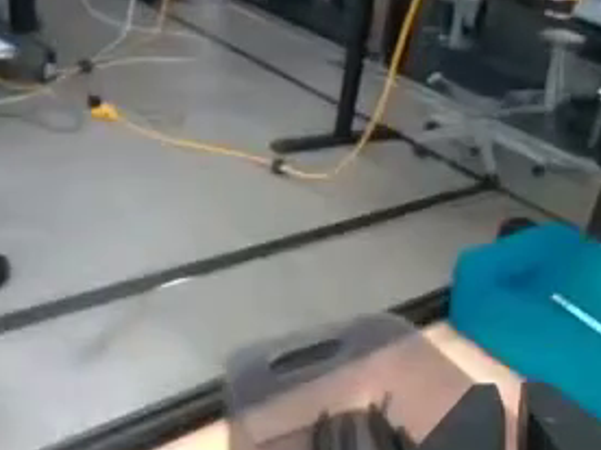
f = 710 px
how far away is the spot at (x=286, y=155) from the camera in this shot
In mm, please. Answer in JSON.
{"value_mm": 3220}
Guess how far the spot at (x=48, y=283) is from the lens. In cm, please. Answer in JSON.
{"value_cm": 212.2}
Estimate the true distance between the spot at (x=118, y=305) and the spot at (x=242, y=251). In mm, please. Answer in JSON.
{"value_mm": 494}
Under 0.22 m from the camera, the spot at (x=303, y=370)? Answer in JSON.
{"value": false}
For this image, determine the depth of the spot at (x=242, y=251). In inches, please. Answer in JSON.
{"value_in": 95.6}
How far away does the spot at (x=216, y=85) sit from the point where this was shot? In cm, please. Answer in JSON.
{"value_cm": 389.0}
